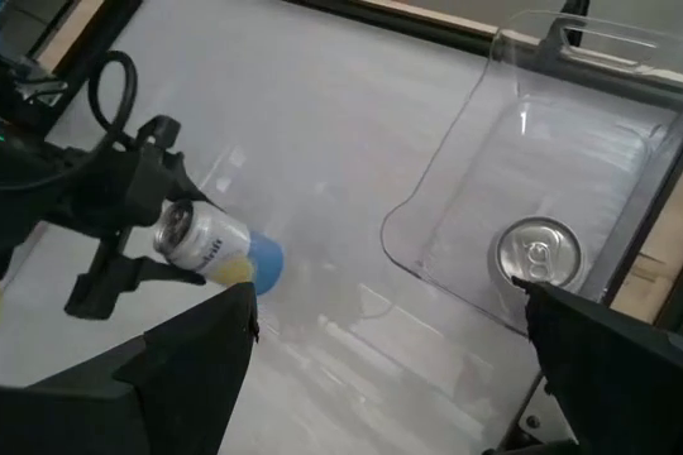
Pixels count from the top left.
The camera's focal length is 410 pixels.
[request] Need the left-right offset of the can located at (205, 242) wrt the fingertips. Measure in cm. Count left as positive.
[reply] 14.0
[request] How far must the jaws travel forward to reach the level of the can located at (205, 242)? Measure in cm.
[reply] 22.9
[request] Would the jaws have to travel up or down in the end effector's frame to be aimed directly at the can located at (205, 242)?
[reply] down
